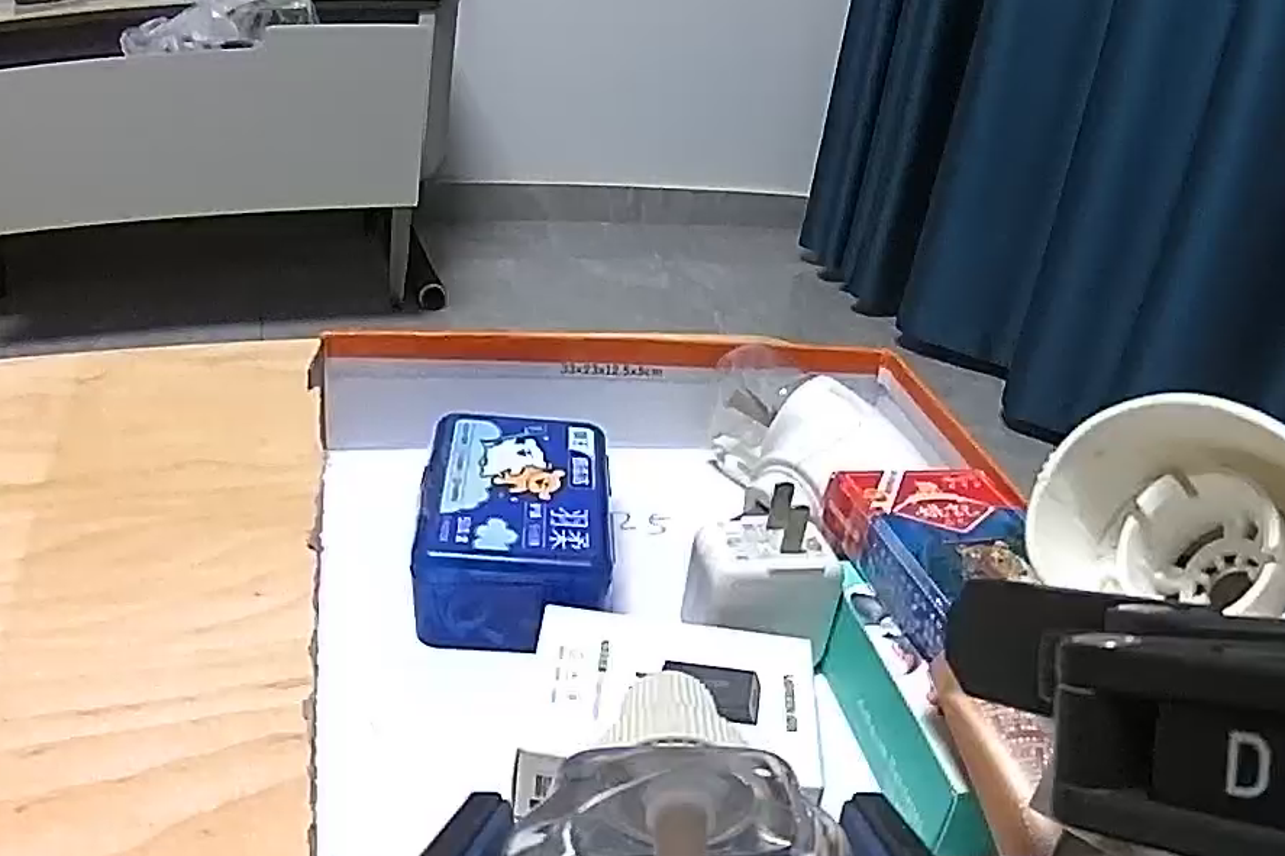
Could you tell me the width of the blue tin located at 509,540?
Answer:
2.3 inches
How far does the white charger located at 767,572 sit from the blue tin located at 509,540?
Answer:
3.0 inches
